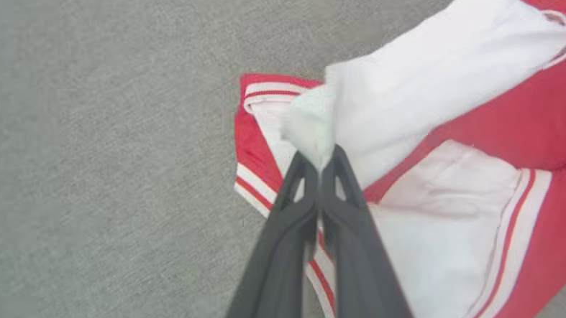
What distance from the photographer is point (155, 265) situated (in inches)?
8.71

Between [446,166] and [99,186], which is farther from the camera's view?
[99,186]

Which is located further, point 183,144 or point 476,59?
point 183,144

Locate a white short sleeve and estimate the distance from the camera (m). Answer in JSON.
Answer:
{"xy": [437, 68], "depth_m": 0.132}

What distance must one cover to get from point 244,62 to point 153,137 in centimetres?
7.7

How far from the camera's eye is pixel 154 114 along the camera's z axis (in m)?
0.245

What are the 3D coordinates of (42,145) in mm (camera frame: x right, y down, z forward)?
(-157, -10, 251)

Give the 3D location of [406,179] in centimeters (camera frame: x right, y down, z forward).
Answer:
(7.3, 1.2, 20.4)

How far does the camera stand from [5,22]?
0.291m

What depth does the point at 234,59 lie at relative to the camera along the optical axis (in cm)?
24.7

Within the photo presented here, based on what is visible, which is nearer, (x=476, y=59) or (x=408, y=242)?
(x=476, y=59)

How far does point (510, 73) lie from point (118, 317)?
0.238 meters

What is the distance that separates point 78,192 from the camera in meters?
0.239

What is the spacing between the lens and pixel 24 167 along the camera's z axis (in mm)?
249

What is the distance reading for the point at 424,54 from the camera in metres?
0.133

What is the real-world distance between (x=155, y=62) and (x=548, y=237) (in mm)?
275

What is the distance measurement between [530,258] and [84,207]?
0.266 meters

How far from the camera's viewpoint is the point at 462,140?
0.211 meters
